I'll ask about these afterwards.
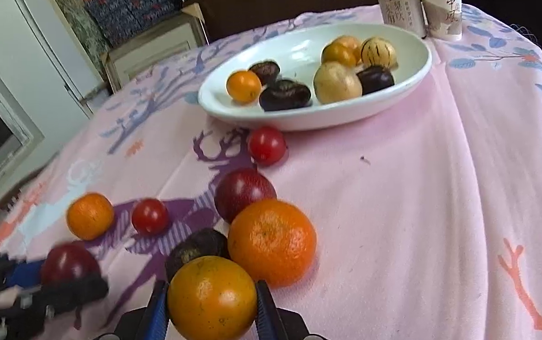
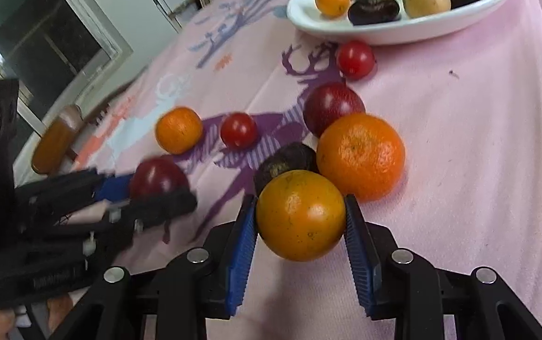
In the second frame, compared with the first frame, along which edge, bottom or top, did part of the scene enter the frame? bottom
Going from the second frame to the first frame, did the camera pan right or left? right
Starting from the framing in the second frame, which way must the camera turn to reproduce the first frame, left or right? right
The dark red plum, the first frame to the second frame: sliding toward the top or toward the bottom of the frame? toward the top
